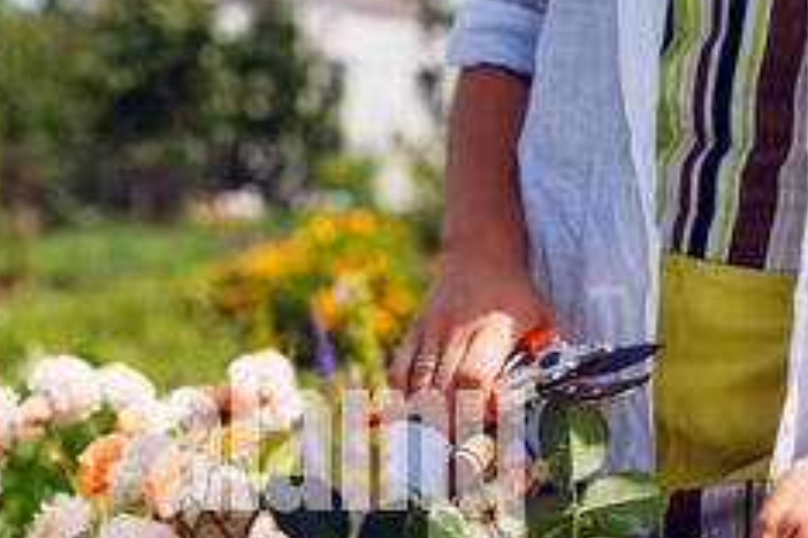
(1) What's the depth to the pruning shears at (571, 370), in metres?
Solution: 1.584
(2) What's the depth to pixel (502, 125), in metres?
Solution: 1.832
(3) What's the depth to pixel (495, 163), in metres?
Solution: 1.829
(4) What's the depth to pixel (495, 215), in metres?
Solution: 1.790
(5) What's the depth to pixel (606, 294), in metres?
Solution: 1.711
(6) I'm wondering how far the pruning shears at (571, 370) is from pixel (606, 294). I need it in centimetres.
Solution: 14.6
